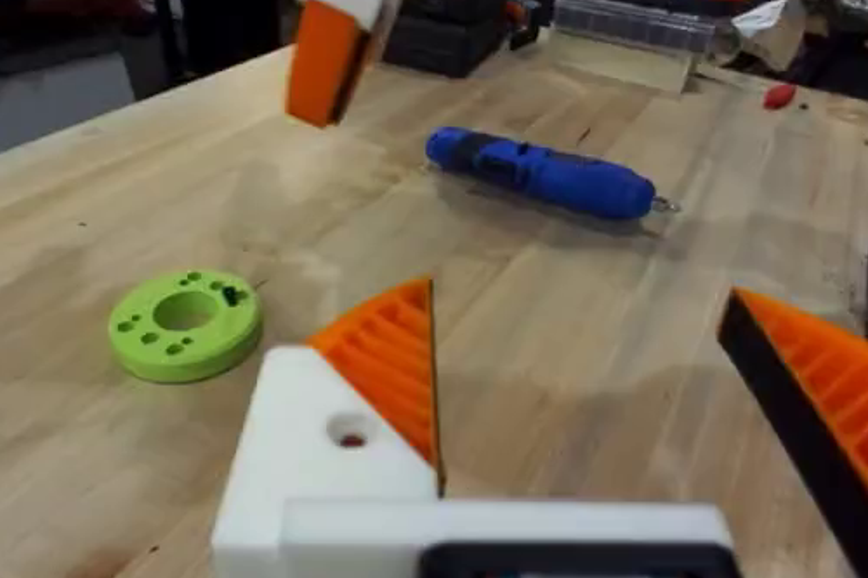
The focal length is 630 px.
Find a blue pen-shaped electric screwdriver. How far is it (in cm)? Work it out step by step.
Location: (594, 186)
Edge pixels: (425, 148), (676, 205)
Size in pixels = sqrt((676 - 425)**2 + (205 - 148)**2) = 257 px
Physical size ~ 23.2 cm
Distance from the camera = focal length * physical size / size in pixels = 630 * 23.2 / 257 = 56.9 cm
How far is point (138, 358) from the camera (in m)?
0.360
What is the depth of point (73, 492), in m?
0.311
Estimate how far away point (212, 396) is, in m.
0.365
